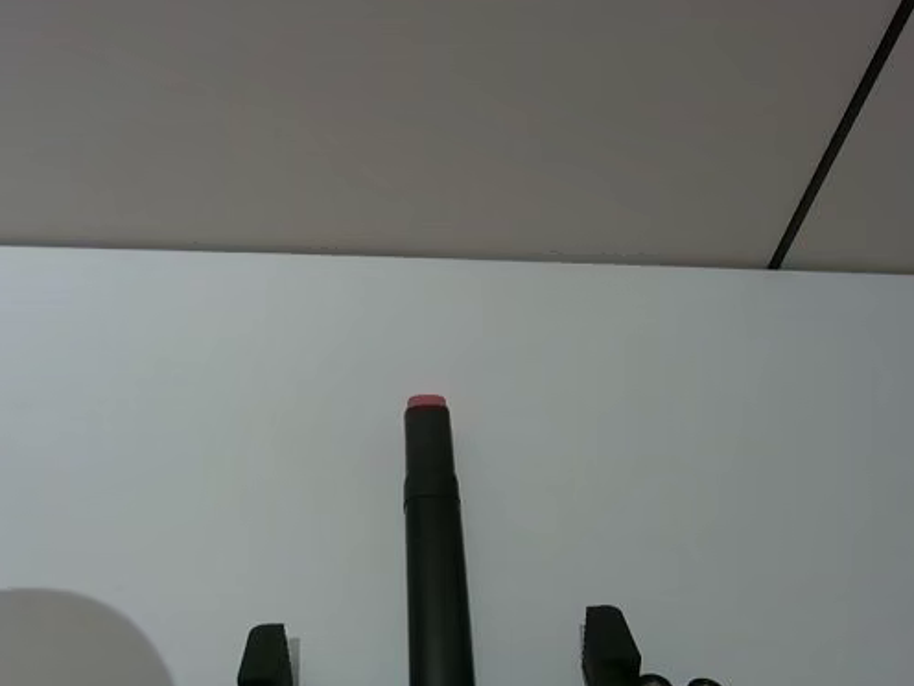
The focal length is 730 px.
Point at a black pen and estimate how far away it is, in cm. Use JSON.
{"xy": [433, 574], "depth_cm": 18.2}
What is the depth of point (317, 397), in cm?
23.6
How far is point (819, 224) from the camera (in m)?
0.260
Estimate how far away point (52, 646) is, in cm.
18.8
